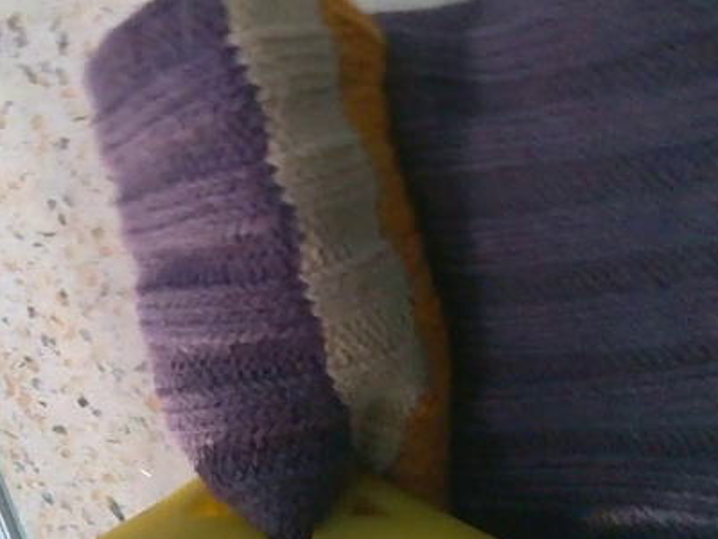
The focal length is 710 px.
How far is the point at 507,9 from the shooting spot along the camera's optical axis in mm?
88

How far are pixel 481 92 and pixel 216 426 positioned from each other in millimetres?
53

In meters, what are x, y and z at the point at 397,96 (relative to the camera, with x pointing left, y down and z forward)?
(-0.005, -0.023, 0.094)

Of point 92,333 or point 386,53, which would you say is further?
point 92,333

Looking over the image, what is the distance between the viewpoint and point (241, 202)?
75 mm

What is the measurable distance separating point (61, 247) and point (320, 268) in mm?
72

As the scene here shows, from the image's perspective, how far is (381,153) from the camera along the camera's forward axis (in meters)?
0.086

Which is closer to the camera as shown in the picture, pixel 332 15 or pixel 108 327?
pixel 332 15

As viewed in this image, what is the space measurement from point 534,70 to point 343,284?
0.036 meters

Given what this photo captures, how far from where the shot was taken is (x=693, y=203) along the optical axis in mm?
84

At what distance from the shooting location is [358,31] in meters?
0.086

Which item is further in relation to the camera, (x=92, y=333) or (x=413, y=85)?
(x=92, y=333)

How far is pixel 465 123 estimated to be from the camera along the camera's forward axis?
9.3 centimetres

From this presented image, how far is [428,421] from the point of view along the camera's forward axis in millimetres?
89

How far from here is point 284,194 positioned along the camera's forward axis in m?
0.075

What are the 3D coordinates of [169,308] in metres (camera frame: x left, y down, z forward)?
(0.022, 0.004, 0.079)

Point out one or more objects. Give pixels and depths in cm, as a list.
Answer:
- folded cuff (340, 263): 7.8 cm

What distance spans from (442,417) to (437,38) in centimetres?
4.9
